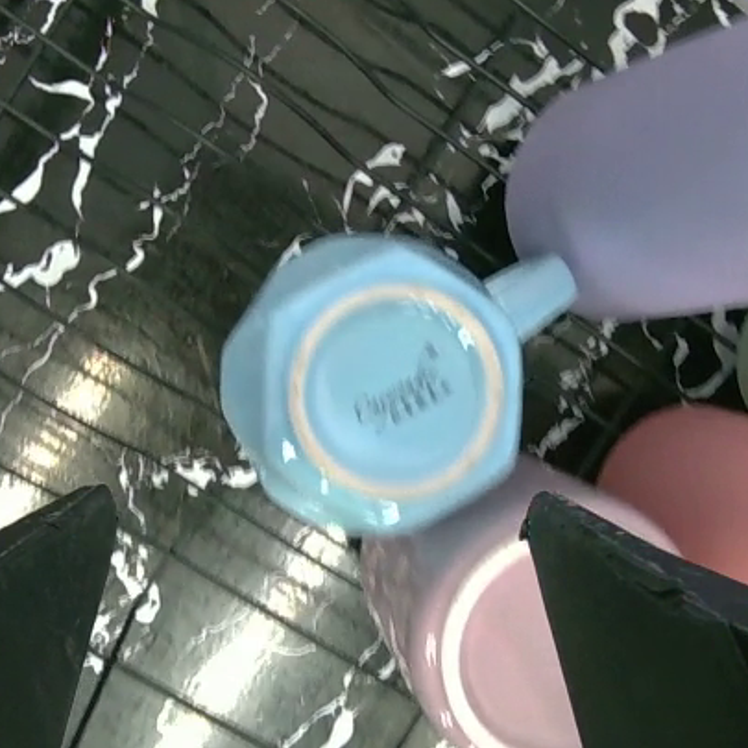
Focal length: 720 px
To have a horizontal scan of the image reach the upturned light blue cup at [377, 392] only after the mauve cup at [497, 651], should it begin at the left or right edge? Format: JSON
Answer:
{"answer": "right"}
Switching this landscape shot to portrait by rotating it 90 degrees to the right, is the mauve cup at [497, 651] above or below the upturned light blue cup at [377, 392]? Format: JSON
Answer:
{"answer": "below"}
